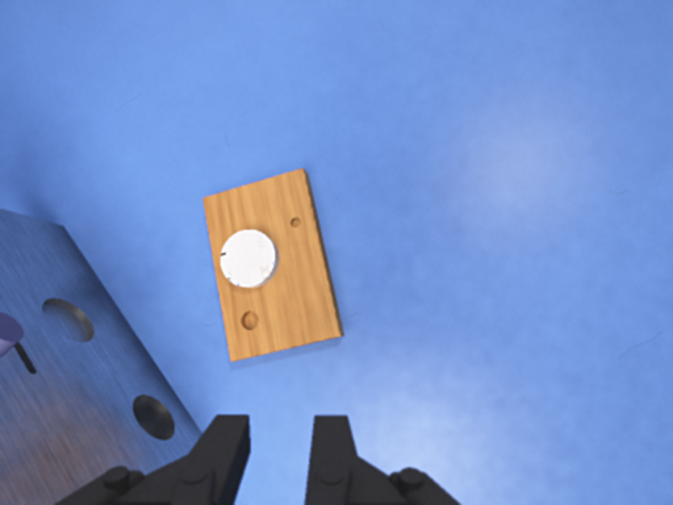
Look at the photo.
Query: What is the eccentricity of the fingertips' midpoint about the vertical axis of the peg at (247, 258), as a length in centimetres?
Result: 10
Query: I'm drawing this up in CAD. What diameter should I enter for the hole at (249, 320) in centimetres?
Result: 1
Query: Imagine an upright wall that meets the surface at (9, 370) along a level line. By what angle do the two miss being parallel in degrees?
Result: 0
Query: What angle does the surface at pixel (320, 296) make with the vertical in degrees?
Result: 90
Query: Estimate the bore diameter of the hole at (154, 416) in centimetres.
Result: 3
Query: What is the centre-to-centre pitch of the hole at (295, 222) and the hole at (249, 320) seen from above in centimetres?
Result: 7
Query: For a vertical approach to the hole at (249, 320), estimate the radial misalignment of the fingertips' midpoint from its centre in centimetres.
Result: 8
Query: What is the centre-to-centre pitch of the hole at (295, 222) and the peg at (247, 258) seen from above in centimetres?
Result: 4
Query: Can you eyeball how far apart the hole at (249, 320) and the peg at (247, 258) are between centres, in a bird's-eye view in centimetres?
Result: 4
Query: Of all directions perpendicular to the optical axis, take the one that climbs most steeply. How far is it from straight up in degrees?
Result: 75
